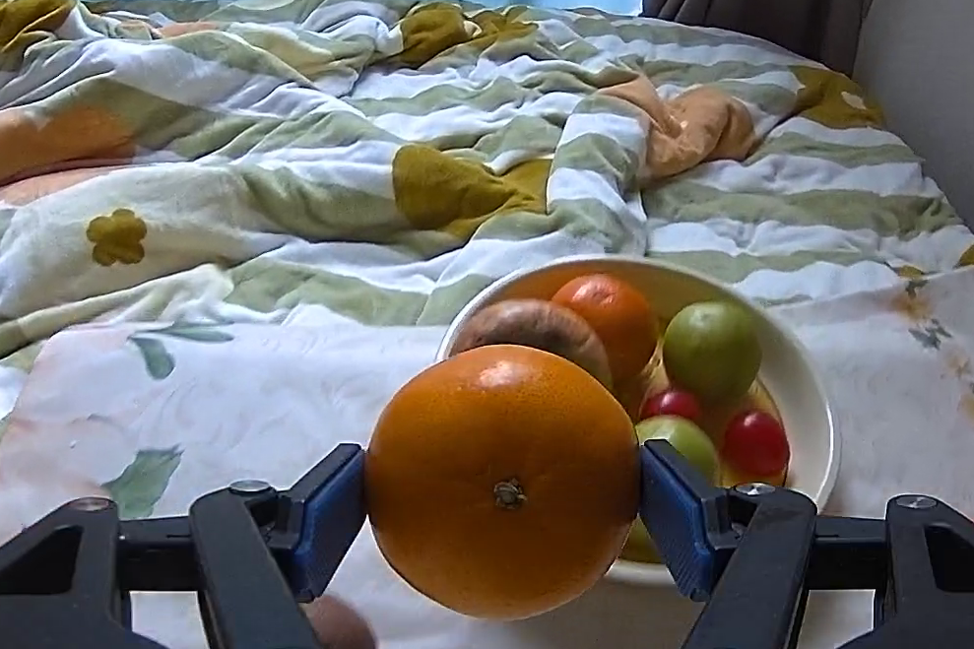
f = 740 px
The big orange located at (x=500, y=458) is roughly 5.1 cm across.
Between the big orange located at (x=500, y=458) and the kiwi located at (x=544, y=325), the one closer to the camera is the big orange.
